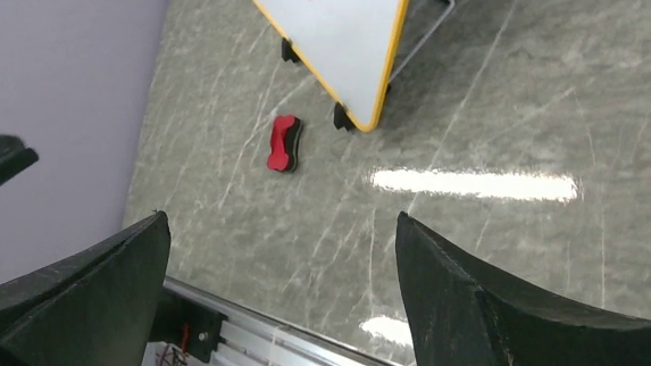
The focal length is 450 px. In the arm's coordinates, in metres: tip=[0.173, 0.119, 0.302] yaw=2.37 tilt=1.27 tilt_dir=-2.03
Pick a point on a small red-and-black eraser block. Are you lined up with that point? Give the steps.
Small red-and-black eraser block: pixel (285, 126)
Going straight down, the gripper lands at: (554, 262)
Offset right in the image ≈ -0.280 m
Offset up in the image ≈ 0.179 m
Image right, in the arm's axes = (cos(yaw), sin(yaw)) = (cos(2.37), sin(2.37)) = (-0.717, 0.697)
Image up, in the arm's axes = (-sin(yaw), cos(yaw)) = (-0.697, -0.717)
Move = offset right · image right + offset up · image up = -0.280 · (-0.717, 0.697) + 0.179 · (-0.697, -0.717) = (0.076, -0.324) m
Target = tip + move = (0.173, 0.119) + (0.076, -0.324) = (0.249, -0.205) m
Length of the move = √(0.076² + (-0.324)²) = 0.333 m
Lined up (within 0.02 m)? 0.333 ≥ 0.02, so no
